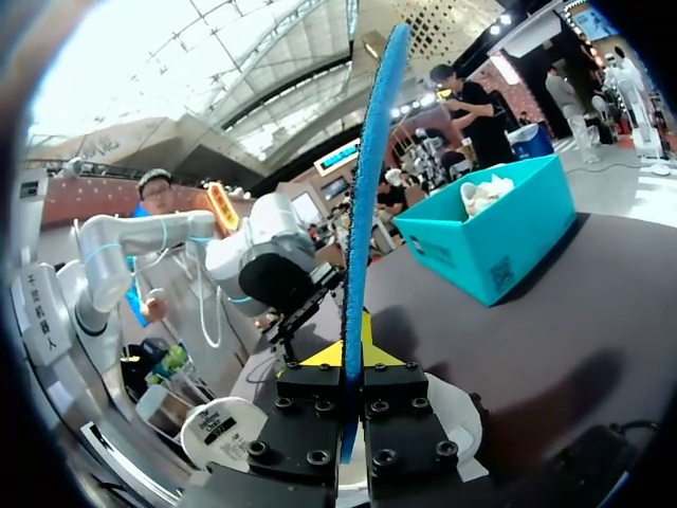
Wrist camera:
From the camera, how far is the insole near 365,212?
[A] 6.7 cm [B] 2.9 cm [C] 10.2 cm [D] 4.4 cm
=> A
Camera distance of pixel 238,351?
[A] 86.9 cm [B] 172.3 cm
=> A
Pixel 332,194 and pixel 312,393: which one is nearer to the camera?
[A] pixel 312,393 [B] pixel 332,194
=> A
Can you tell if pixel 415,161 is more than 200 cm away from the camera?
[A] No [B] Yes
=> B
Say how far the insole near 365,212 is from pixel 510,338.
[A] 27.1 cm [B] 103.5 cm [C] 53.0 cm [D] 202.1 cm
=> A
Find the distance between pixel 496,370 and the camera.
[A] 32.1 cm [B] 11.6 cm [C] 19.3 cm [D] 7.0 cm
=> C
